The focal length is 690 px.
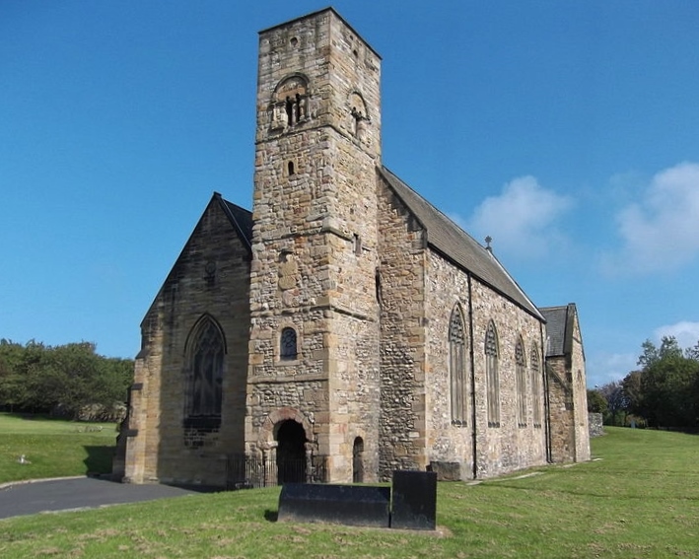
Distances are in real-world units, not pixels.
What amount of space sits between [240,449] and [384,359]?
6.41 metres

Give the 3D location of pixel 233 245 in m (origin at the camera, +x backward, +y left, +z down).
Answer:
(-27.36, 4.63, -1.33)

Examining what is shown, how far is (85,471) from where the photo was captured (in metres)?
30.2

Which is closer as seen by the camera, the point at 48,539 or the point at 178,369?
the point at 48,539

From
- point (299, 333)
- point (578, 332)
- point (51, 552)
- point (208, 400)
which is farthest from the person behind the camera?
point (578, 332)

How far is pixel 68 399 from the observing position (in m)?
70.8

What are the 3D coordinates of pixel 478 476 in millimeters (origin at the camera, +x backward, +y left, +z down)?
(-26766, -5029, 7678)

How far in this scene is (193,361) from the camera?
27500 mm

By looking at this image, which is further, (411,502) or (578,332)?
(578,332)

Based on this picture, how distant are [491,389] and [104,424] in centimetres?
4668

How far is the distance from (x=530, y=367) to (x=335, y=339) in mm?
18973

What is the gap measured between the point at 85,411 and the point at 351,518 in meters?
67.8

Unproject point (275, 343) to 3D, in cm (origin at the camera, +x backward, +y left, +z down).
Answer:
(-2225, 239, 207)

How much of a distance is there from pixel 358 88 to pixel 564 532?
56.4 feet

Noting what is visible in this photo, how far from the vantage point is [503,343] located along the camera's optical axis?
32.7 m

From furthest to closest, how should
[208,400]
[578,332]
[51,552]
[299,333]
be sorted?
1. [578,332]
2. [208,400]
3. [299,333]
4. [51,552]

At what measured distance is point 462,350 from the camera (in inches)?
1079

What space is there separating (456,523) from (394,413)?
391 inches

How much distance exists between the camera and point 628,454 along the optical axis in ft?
130

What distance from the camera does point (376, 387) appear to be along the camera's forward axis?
77.3 feet

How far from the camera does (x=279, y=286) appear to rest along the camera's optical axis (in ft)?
74.2

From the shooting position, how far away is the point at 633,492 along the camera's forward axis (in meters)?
20.2

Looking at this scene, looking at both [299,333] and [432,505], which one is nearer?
[432,505]
